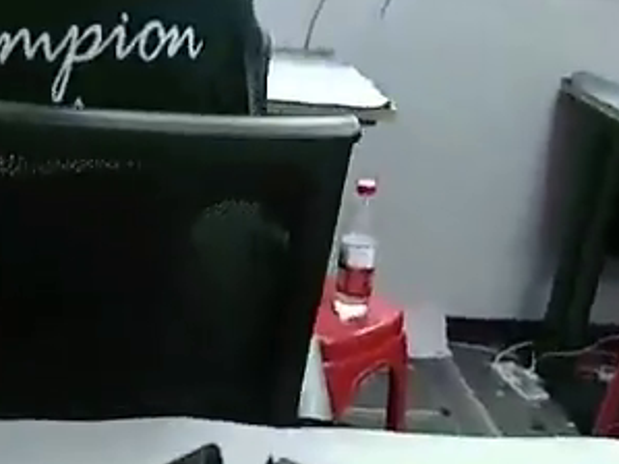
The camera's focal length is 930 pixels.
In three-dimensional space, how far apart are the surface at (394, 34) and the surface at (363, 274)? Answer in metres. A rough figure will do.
approximately 0.9 meters
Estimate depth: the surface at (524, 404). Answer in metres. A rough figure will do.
approximately 2.0 meters
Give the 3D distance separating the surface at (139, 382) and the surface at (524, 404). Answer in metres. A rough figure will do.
approximately 1.5 meters
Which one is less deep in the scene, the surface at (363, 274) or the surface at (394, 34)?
the surface at (363, 274)
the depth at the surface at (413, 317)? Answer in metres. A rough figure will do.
approximately 2.3 meters
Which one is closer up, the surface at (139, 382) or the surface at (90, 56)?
the surface at (139, 382)
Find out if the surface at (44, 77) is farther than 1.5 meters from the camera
no
